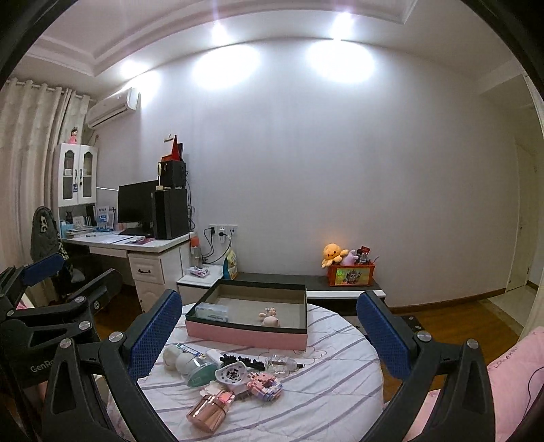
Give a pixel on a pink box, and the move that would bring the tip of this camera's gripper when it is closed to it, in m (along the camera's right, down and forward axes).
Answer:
[245,335], offset (-0.048, 0.179, 0.274)

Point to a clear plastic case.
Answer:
(213, 312)

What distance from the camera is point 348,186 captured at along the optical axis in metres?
1.456

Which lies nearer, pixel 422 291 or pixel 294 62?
pixel 294 62

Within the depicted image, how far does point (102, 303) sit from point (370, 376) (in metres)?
0.414

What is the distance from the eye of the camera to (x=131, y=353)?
5.6cm

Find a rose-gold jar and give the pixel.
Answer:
(208,412)

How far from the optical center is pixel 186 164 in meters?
1.602

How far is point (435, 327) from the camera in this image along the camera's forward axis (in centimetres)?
120.7

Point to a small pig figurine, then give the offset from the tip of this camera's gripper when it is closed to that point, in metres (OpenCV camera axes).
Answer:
(269,317), offset (0.004, 0.157, 0.326)

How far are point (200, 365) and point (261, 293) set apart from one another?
1.118 ft

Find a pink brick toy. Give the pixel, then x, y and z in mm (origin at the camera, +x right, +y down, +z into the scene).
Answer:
[264,385], at (-5, 247, 275)

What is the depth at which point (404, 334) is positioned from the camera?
64 mm

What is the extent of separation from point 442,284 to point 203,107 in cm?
273.1

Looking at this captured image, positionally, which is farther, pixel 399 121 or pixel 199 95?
pixel 199 95

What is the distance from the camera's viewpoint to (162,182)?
135.2cm

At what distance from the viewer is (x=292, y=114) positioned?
1427 millimetres

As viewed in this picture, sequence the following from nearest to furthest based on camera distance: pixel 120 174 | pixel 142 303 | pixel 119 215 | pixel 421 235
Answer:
pixel 142 303 < pixel 421 235 < pixel 119 215 < pixel 120 174

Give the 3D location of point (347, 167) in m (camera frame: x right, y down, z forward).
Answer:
(0.594, -0.487, 1.435)

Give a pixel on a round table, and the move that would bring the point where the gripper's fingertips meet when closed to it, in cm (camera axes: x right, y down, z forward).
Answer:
[326,401], offset (9.4, 23.5, 11.7)

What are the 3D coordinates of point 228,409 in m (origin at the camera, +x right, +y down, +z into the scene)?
(-0.058, 0.261, 0.225)

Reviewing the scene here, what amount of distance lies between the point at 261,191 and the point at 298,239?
449 mm

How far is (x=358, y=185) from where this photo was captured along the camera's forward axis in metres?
1.443
